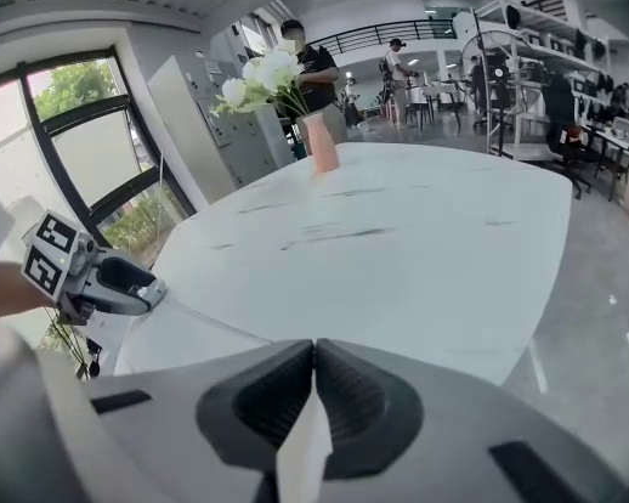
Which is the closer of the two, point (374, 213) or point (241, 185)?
point (374, 213)

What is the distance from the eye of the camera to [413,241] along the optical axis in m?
0.165

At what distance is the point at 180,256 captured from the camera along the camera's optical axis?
0.326 meters

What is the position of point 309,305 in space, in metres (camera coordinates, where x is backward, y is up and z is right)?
(-0.149, -0.045, -0.005)

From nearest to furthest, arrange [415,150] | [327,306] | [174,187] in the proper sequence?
[327,306], [415,150], [174,187]

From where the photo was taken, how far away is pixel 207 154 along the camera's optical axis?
4.369 feet

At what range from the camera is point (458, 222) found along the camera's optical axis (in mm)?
162

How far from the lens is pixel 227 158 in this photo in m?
1.395

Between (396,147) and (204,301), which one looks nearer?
(204,301)

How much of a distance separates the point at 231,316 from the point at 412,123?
4514 millimetres

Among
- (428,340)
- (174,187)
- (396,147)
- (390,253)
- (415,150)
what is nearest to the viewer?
(428,340)

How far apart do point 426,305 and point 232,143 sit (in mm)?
1866

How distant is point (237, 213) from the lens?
0.403m

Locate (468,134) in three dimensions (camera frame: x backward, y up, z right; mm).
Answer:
(-2192, 1950, 2569)

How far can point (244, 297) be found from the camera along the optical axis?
0.181 metres

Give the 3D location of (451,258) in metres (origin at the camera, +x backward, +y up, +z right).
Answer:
(-0.135, -0.006, 0.117)

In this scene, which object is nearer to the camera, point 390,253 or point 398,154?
point 390,253

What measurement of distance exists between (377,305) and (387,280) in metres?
0.025

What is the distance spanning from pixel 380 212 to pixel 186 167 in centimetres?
194.4

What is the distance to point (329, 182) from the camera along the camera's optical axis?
357 mm

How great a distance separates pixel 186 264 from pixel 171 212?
2.000m

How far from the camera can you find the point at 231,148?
1.431 meters
